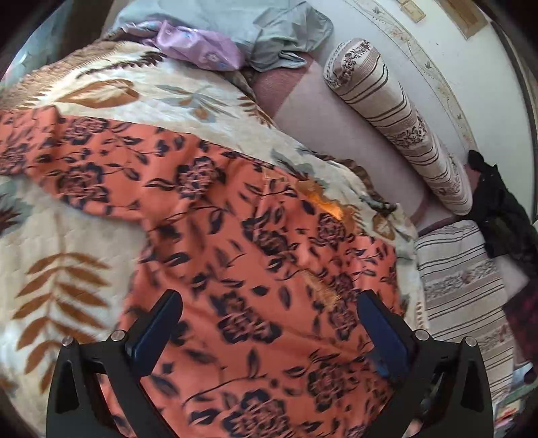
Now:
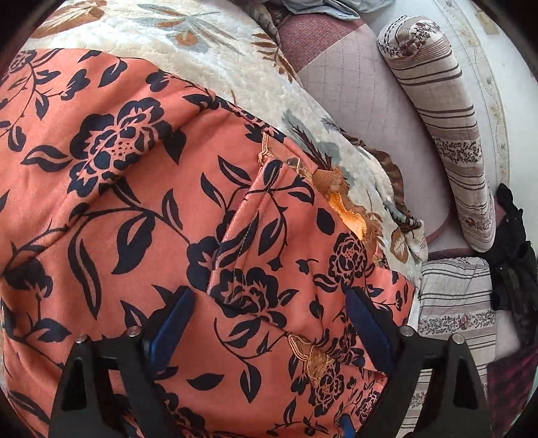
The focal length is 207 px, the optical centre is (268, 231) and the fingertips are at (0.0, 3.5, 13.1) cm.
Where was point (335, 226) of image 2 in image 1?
[315, 210]
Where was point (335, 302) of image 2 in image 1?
[326, 252]
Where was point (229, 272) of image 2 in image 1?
[262, 231]
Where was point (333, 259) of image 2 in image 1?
[319, 229]
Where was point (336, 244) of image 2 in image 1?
[319, 220]
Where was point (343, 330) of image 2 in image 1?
[338, 272]
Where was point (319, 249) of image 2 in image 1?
[308, 223]
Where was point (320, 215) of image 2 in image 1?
[304, 204]
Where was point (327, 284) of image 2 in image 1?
[318, 242]
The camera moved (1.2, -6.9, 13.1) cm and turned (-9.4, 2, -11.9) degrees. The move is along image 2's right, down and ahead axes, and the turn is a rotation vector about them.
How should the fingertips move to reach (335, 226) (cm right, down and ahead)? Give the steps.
In image 1: (315, 210)
Lens distortion: small
Corrected for the turn = (315, 210) rotated by (9.4, -2, 11.9) degrees = (316, 185)
Shift in y = 185 - 226 = -41 px
Pixels from centre = 185 - 231 = -46 px
Depth = (focal length * move down - pixels from centre * move ahead) / shift = (207 * (-6.9) - (-46) * 13.1) / (-41) = (-1428.3 - (-602.6)) / (-41) = -825.7 / (-41) = 20.1 cm
Right of the camera: about 6.8 cm
Down from the camera: about -0.5 cm
Offset = (right, down, depth) - fingertips = (6.8, -0.5, 20.1) - (0.0, 3.5, 13.1) = (6.8, -4.0, 7.0) cm
Between the fingers? no
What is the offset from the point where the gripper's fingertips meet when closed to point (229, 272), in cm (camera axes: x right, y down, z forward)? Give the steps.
In image 1: (262, 231)
Lens distortion: small
Corrected for the turn = (262, 231) rotated by (9.4, -2, 11.9) degrees = (258, 195)
Shift in y = 195 - 272 = -77 px
Pixels from centre = 195 - 231 = -36 px
Depth = (focal length * move down - pixels from centre * move ahead) / shift = (207 * (-6.9) - (-36) * 13.1) / (-77) = (-1428.3 - (-471.6)) / (-77) = -956.7 / (-77) = 12.4 cm
Right of the camera = (x - centre x) * depth / focal length = (229 - 268) * 12.4 / 207 = -2.3 cm
Down from the camera = (y - centre y) * depth / focal length = (272 - 231) * 12.4 / 207 = 2.5 cm
Offset = (right, down, depth) - fingertips = (-2.3, 2.5, 12.4) - (0.0, 3.5, 13.1) = (-2.3, -1.0, -0.7) cm
Between the fingers? maybe
